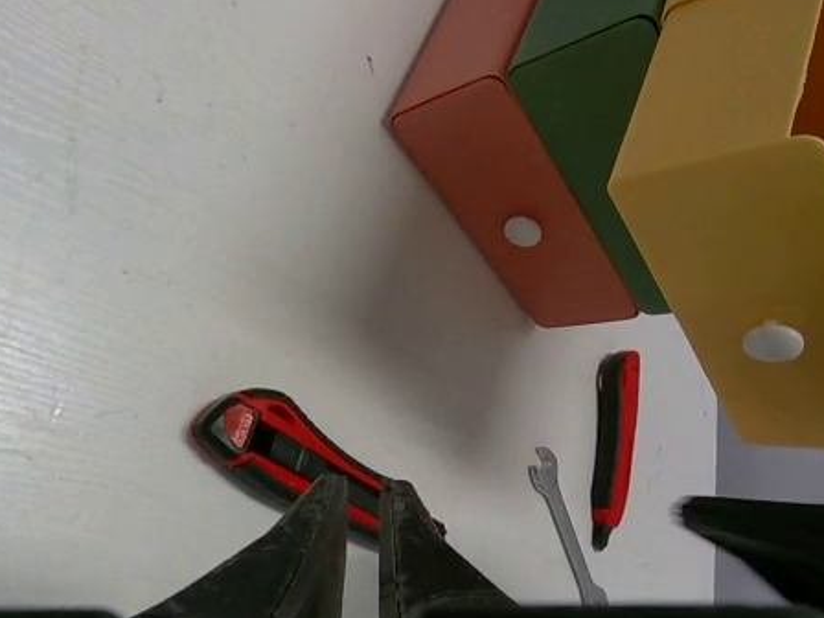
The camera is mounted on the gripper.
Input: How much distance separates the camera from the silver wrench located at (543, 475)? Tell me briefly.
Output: 49.6 centimeters or so.
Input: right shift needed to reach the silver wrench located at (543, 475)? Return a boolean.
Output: true
